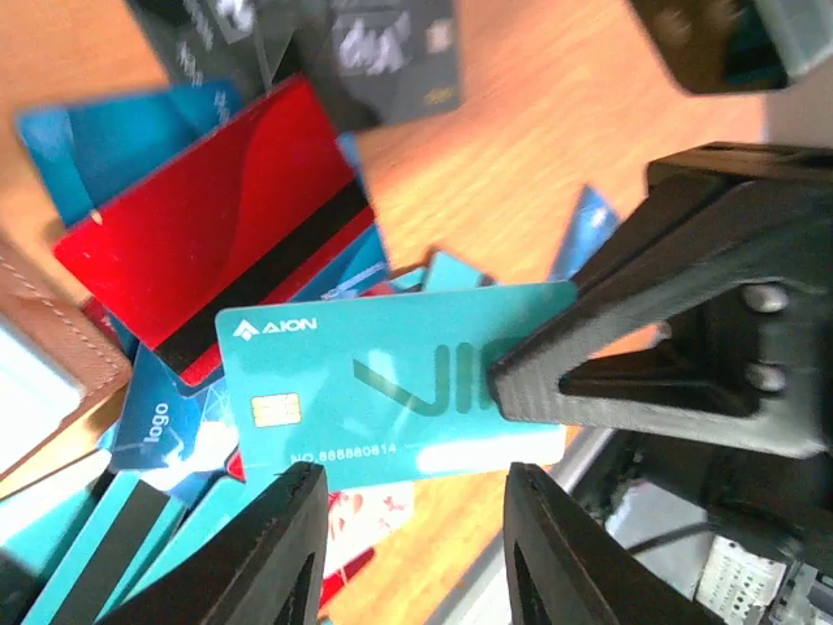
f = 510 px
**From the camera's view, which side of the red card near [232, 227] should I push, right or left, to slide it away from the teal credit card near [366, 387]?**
Right.

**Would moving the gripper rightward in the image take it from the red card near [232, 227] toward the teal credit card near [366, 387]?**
Yes.

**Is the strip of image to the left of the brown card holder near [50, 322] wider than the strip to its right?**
No.

